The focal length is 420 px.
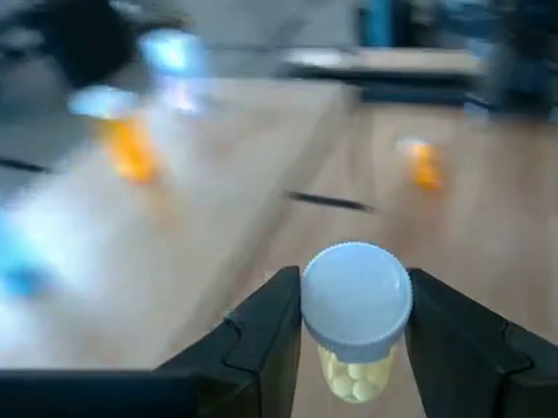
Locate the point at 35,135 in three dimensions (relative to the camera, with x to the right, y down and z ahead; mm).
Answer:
(-1493, -455, 2763)

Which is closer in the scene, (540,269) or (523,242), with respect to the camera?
(540,269)

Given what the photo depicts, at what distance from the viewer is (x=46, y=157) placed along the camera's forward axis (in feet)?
8.237

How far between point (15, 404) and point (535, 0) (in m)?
0.579

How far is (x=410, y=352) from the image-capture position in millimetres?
94

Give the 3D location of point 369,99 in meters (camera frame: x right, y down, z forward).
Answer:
(0.138, -0.166, 0.636)

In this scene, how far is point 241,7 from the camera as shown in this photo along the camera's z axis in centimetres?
395.7

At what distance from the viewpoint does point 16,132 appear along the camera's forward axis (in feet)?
9.308

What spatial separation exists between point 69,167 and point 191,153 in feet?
0.343

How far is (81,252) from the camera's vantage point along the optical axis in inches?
10.79

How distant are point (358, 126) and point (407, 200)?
0.173 metres

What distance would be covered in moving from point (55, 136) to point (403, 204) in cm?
271.8

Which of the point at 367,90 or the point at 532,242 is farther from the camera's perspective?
the point at 367,90

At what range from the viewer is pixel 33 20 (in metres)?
2.845

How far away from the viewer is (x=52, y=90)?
3.265 metres

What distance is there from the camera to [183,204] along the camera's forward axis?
0.290 m

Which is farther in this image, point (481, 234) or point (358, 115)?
point (358, 115)

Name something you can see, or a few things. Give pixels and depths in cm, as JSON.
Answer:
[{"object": "white cap", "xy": [357, 294], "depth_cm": 9.3}, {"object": "yellow medicine bottle", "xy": [354, 323], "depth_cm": 9.0}]
